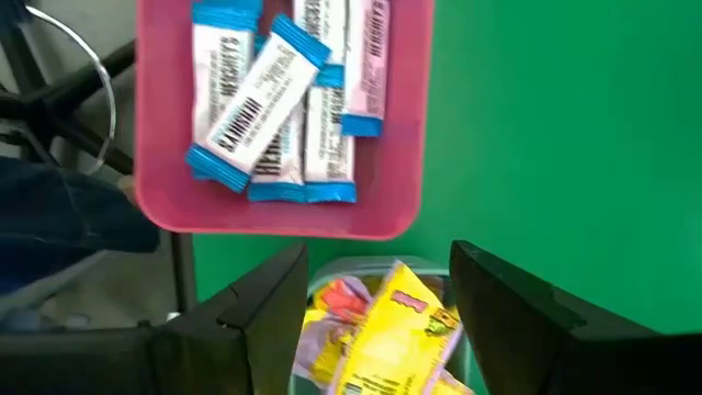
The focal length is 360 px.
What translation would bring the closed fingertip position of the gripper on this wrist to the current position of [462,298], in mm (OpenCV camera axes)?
(22, 12, -6)

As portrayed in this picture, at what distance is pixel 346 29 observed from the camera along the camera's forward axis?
19.9cm

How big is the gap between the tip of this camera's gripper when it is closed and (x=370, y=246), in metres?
0.128

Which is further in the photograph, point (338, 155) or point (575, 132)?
point (575, 132)

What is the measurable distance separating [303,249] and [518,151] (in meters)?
0.196

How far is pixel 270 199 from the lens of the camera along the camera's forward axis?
0.701 feet

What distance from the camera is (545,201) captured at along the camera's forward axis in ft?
0.802

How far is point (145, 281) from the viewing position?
3.308ft

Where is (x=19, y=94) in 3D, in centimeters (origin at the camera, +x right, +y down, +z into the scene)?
(-76.5, -23.0, 81.3)

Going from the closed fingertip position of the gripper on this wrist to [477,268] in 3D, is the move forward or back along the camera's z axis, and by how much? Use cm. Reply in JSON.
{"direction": "back", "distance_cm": 1.9}

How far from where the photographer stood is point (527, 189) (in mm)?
242

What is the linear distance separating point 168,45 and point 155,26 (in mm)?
11

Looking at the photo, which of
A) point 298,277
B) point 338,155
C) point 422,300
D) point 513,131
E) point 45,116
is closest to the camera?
point 298,277

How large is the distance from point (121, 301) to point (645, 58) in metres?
1.218

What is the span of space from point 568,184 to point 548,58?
0.282 feet

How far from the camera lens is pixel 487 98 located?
0.232 m

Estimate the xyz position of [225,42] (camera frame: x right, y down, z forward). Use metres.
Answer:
(-0.067, -0.081, 0.189)

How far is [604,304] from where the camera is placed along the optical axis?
258 millimetres

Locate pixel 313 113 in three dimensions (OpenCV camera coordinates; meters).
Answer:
(-0.022, -0.047, 0.208)

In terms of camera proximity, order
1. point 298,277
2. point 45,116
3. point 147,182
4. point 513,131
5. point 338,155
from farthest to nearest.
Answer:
point 45,116 > point 513,131 > point 338,155 > point 147,182 > point 298,277

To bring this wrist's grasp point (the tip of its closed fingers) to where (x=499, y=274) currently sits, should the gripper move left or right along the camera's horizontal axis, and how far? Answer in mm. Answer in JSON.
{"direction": "right", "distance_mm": 24}

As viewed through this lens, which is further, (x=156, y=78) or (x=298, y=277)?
(x=156, y=78)

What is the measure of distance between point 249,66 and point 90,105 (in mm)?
1019

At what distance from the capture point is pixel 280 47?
0.621 ft

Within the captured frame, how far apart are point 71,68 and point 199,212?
1085mm

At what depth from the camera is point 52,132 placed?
0.891 metres

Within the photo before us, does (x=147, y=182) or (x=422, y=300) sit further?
(x=422, y=300)
